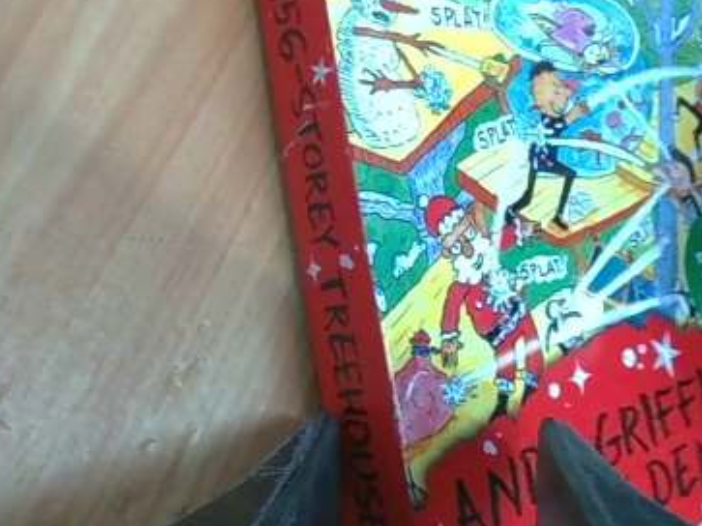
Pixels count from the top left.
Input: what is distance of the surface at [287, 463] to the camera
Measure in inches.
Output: Around 4.6 in.
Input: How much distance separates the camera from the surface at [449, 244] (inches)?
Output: Somewhere near 5.8 in.
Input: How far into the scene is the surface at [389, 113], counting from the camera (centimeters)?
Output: Around 14.7 cm.
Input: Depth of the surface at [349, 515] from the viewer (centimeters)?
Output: The surface at [349, 515] sits about 14.4 cm away.
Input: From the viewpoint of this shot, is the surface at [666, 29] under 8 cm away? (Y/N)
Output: N
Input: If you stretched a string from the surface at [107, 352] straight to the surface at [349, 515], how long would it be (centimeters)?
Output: roughly 5.0 cm
